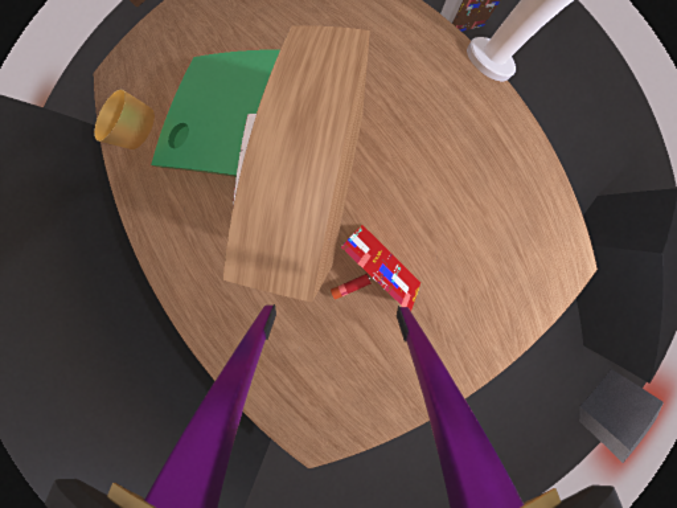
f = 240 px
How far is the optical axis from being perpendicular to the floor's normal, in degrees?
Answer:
84
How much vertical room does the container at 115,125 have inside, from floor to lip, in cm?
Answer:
7.8
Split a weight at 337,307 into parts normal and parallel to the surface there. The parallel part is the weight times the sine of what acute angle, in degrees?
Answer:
0
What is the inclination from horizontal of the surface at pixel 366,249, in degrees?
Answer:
53
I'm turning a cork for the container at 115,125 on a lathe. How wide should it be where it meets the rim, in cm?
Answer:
9.3
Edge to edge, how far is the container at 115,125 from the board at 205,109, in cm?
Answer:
5.2
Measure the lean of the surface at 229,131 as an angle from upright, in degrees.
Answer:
90
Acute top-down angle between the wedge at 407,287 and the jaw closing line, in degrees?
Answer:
43
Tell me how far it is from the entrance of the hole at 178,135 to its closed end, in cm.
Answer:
1.6
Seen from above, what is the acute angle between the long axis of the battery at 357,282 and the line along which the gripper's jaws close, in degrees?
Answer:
26
